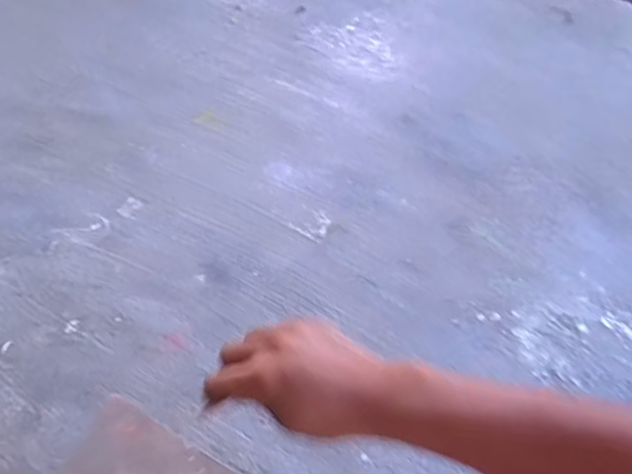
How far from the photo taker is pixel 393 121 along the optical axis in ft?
4.879

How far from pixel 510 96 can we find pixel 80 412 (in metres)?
1.399

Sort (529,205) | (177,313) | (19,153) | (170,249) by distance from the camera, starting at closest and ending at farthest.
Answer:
(177,313), (170,249), (19,153), (529,205)

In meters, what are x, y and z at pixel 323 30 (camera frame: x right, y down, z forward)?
(0.017, -0.637, 1.776)

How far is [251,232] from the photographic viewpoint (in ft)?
3.760

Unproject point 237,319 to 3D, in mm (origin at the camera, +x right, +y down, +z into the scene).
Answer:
(-148, 155, 990)

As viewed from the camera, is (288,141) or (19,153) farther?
(288,141)

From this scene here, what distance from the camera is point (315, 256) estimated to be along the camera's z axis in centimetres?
112.1

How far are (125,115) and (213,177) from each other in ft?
1.060

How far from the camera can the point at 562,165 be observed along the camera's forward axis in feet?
4.752

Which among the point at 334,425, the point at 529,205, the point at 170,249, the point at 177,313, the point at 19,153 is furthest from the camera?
the point at 529,205

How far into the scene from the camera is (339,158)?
52.62 inches

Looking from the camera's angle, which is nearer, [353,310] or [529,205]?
[353,310]

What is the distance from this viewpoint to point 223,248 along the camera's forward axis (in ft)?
3.615

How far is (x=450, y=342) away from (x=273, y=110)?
77.4cm

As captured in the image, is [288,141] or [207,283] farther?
[288,141]

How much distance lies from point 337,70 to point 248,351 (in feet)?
4.440

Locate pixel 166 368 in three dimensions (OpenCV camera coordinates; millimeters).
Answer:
(-259, 228, 896)

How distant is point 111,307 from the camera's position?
0.961 metres

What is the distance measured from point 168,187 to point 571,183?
985mm

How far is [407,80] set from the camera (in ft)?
5.230

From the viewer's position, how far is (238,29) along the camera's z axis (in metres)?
1.700

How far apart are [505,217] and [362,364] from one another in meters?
1.014
